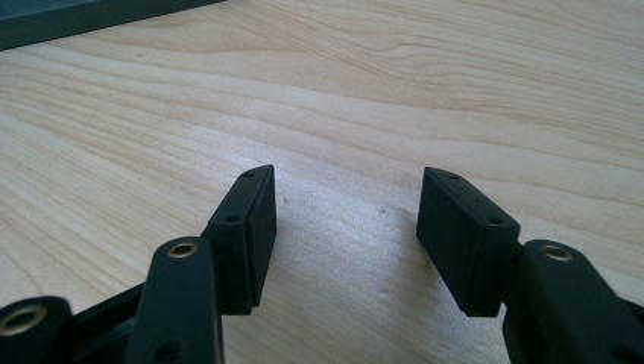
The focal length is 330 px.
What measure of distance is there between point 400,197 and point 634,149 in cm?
9.7

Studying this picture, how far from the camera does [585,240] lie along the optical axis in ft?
0.358

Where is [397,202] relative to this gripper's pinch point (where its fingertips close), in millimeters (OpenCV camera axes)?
(18, 1, 3)

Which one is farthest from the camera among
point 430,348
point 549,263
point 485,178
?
point 485,178

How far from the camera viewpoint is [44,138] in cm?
12.6

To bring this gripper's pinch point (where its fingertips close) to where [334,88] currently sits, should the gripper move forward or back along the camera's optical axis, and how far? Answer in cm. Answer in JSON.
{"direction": "forward", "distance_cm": 2.9}

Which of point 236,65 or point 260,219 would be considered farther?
point 236,65

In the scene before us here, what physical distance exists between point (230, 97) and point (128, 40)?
6.4 cm

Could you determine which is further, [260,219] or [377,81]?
[377,81]

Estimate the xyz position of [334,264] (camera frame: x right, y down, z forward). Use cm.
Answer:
(0.4, 2.6, 10.4)

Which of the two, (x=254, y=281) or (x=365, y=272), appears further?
(x=365, y=272)

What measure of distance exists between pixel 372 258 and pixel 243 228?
0.052 m

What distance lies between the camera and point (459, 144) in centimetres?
12.8

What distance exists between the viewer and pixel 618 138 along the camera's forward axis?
0.130 m

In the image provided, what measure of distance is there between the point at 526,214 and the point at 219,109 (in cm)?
12.2

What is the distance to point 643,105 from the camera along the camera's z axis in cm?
13.9

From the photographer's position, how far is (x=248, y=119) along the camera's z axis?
0.133 metres

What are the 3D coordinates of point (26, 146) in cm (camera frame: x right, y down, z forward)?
(-11.2, -1.3, 12.4)

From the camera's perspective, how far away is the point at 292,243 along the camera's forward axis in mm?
108

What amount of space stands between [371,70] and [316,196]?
0.221ft

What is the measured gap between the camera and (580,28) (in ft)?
0.539

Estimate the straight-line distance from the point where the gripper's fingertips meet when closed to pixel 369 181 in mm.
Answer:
13

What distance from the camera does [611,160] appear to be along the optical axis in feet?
0.411

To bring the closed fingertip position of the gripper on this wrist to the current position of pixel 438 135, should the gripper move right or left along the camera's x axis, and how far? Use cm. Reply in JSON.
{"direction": "right", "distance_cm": 3.7}

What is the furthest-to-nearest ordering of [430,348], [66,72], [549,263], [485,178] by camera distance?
1. [66,72]
2. [485,178]
3. [430,348]
4. [549,263]

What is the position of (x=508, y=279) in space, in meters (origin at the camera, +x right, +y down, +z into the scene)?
(0.039, 0.021, 0.069)

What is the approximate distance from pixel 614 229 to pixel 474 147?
2.06 inches
